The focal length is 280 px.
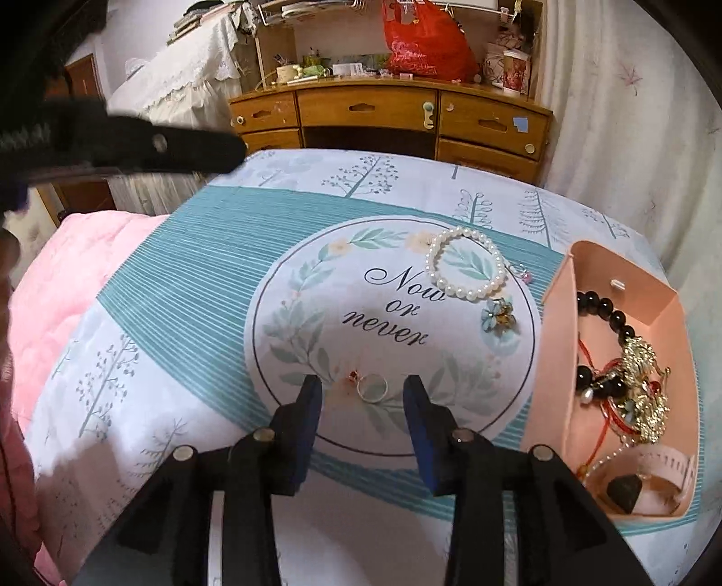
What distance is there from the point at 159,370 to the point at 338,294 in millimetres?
147

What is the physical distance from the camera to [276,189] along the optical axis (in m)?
0.30

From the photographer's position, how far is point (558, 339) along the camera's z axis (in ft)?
0.41

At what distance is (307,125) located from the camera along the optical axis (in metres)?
0.84

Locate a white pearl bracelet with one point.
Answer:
(465, 264)

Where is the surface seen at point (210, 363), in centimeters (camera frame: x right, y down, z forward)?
(-10.1, 3.6, 16.3)

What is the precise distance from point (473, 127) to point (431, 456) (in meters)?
0.90

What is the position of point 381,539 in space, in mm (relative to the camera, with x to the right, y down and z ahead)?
(9, 110, 98)

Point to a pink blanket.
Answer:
(59, 289)

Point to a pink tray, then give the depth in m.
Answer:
(557, 289), 0.150 m

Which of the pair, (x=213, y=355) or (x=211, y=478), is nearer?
(x=211, y=478)

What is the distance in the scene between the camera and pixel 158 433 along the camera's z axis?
131 mm

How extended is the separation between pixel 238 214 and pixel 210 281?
0.11 meters

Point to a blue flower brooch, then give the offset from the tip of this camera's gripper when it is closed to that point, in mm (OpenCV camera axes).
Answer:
[500,317], offset (86, -32, 31)

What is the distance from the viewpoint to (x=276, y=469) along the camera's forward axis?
2.45 inches

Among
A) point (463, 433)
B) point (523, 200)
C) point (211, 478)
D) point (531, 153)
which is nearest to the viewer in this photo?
point (211, 478)

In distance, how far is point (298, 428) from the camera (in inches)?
3.04

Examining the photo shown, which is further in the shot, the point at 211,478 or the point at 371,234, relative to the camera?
the point at 371,234

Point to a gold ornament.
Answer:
(645, 383)

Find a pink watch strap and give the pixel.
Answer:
(668, 464)

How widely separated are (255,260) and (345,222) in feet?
0.29

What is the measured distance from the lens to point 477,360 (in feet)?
0.51

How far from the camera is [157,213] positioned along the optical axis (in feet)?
4.35
